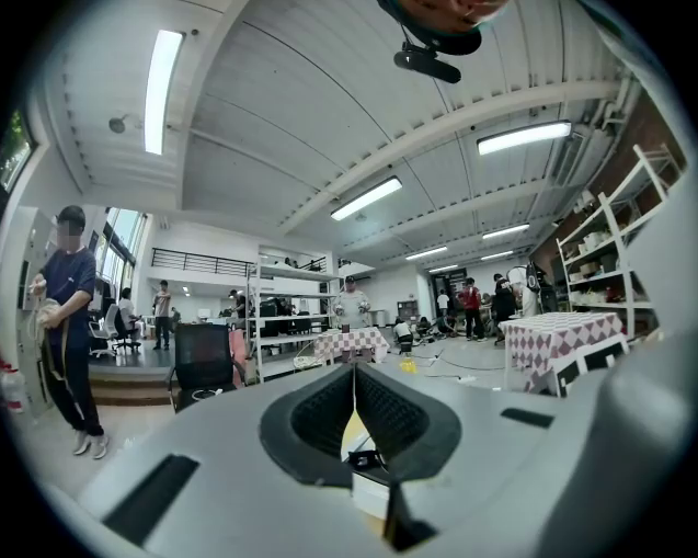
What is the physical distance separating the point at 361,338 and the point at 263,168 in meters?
2.55

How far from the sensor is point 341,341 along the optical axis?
6.817ft

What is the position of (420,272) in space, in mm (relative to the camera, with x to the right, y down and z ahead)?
(2709, -256, 5994)

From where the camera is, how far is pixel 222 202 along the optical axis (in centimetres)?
221.3

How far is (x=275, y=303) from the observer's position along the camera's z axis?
2.89 meters

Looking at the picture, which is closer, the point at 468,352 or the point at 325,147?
the point at 325,147

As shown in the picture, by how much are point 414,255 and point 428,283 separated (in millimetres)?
2022

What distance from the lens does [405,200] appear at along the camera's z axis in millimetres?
2697

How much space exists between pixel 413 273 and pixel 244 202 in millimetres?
5419

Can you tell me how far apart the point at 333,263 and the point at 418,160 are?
301.7 centimetres

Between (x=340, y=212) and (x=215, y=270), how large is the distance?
6.46 m

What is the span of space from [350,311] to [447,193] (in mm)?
2676

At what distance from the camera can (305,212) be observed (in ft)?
8.62

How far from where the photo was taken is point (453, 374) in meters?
1.97

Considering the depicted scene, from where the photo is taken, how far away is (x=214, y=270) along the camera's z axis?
5783mm

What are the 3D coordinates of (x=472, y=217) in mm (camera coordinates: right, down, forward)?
(2846, -1431, 3158)

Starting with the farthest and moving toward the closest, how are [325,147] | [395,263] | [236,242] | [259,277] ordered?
1. [236,242]
2. [395,263]
3. [259,277]
4. [325,147]

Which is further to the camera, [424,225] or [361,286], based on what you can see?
[361,286]

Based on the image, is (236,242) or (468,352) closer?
(468,352)

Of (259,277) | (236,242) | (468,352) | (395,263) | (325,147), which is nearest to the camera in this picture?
(325,147)

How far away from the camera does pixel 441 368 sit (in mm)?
2256

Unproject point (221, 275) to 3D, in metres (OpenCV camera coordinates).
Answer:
(-5.354, -0.154, 6.003)

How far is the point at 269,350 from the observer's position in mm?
3049
